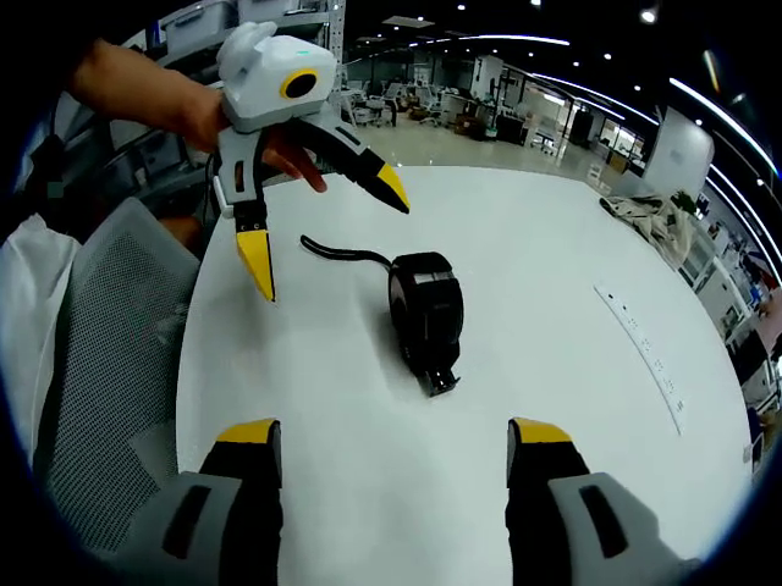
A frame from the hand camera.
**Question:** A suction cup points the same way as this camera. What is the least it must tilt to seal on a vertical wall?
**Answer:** Around 48°.

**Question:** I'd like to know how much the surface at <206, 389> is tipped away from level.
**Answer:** Around 0°.

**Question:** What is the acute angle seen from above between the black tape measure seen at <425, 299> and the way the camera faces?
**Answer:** Around 40°.

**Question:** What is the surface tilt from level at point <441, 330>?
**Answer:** Around 66°.

